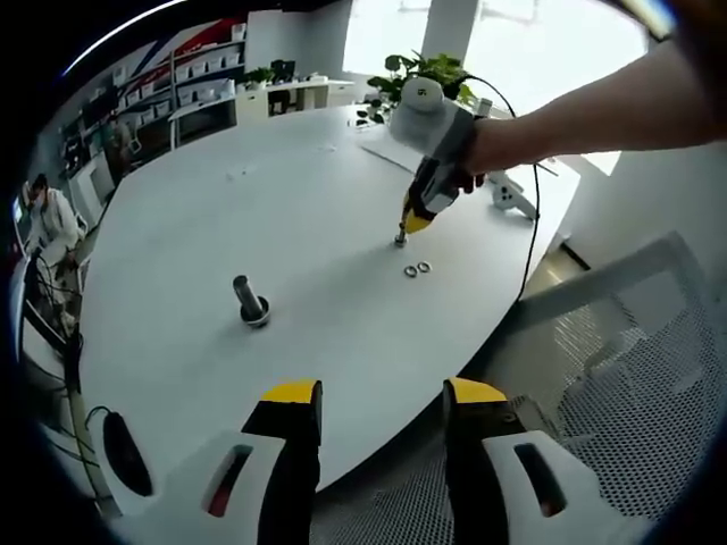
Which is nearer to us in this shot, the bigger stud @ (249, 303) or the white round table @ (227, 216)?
the bigger stud
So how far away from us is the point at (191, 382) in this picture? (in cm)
approximately 19.0 cm
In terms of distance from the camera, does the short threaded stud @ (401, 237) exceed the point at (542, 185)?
no
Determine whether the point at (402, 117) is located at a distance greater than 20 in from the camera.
no
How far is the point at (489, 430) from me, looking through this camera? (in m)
approximately 0.064 m
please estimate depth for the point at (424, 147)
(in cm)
approximately 20.8 cm
